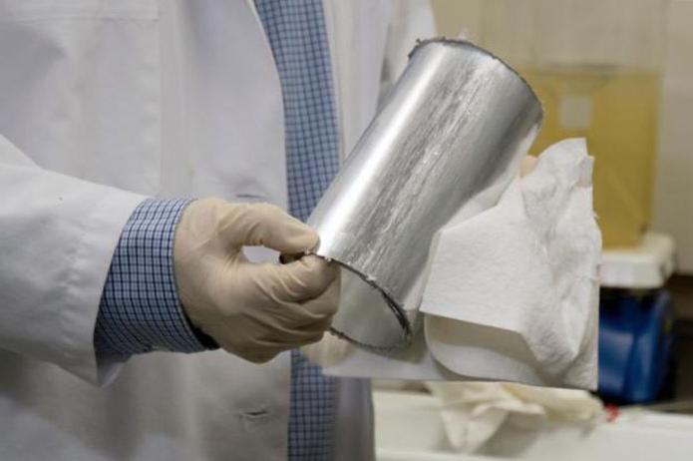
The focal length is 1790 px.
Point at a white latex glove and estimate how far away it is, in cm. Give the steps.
Location: (249, 286)
Endpoints: (181, 217), (319, 338)
Apparent size = √((319 - 181)² + (338 - 217)²) = 184 px
Physical size ≈ 11.0 cm
Depth = focal length · physical size / apparent size = 1790 · 11.0 / 184 = 107.0 cm
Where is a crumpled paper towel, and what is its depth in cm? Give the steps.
Location: (507, 288)
Endpoints: (401, 378), (590, 209)
Apparent size = √((590 - 401)² + (378 - 209)²) = 254 px
Physical size ≈ 16.5 cm
Depth = focal length · physical size / apparent size = 1790 · 16.5 / 254 = 116.3 cm
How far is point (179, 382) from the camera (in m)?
1.232
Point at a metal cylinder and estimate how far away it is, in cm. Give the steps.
Location: (419, 180)
Endpoints: (338, 332), (488, 54)
Apparent size = √((488 - 338)² + (332 - 54)²) = 316 px
Physical size ≈ 20.0 cm
Depth = focal length · physical size / apparent size = 1790 · 20.0 / 316 = 113.3 cm
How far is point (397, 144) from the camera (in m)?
1.117
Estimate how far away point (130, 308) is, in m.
1.106
